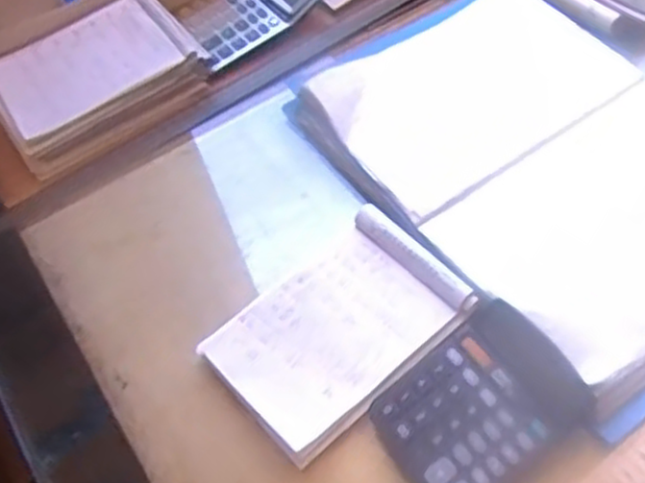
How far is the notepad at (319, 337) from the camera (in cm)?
63.4
